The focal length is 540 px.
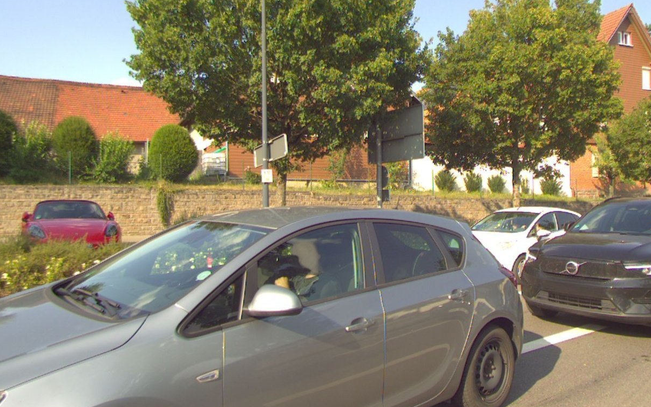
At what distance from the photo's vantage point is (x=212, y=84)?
12224 mm

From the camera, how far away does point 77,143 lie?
21346mm

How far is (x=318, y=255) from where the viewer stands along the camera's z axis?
3.32 m

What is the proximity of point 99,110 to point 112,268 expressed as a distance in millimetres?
39687

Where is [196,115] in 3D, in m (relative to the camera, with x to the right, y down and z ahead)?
(-3.31, -2.18, 13.87)

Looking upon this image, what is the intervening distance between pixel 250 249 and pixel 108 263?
4.21ft

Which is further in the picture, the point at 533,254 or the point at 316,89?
the point at 316,89

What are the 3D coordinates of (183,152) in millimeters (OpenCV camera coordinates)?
(-5957, -2070, 22665)

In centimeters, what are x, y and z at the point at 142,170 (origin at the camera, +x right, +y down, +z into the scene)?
(-795, -137, 2345)

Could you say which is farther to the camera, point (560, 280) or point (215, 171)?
point (215, 171)

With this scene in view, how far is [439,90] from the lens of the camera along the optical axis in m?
18.1

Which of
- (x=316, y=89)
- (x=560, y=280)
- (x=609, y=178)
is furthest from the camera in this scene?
(x=609, y=178)

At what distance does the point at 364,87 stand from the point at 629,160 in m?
18.4

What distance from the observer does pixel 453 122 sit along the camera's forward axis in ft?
58.1

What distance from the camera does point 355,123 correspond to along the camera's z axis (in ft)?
42.0

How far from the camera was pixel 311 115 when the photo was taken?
44.6 ft

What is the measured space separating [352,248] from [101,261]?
1676mm

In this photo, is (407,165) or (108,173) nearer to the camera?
(108,173)

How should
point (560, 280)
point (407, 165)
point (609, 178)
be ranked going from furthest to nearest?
point (609, 178) > point (407, 165) > point (560, 280)

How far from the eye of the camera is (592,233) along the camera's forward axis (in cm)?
662

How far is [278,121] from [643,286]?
9.71 m

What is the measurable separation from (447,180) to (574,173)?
1000cm

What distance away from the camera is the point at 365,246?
3.28 metres
